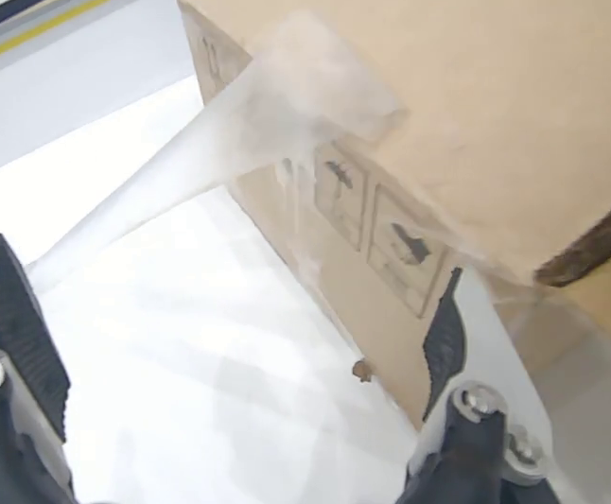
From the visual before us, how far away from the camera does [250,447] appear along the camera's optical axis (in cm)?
25.1

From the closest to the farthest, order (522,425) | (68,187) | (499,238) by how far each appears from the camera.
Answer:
(522,425), (499,238), (68,187)

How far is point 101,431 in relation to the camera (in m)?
0.256

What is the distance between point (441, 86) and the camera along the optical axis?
155mm

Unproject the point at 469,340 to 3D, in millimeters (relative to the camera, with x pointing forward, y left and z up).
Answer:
(109, -37, -20)

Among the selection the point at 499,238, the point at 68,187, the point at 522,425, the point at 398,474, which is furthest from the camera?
the point at 68,187

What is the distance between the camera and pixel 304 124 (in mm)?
170

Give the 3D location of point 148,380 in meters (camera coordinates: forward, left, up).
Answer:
(0.274, 0.098, -0.082)

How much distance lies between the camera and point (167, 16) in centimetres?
180.0

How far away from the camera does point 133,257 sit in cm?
33.0

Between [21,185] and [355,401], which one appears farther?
[21,185]

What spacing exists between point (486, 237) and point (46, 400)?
0.124m

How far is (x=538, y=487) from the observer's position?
0.291 feet

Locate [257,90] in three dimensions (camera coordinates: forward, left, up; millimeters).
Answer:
(177, 18, 64)

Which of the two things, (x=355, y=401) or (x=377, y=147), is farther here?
(x=355, y=401)

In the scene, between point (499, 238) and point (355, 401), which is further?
point (355, 401)

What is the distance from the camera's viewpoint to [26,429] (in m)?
0.073

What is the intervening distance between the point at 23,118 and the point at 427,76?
172.5cm

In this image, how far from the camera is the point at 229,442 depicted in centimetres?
25.3

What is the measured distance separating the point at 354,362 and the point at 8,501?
23.3 cm

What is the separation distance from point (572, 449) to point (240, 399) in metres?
0.174
